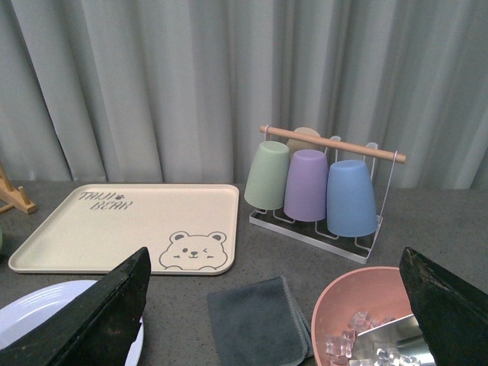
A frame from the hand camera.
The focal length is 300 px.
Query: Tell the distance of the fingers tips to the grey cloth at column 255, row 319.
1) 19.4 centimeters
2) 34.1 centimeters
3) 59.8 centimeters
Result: 2
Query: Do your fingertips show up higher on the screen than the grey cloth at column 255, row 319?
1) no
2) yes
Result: 2
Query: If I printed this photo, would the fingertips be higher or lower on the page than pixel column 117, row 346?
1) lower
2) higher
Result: 2
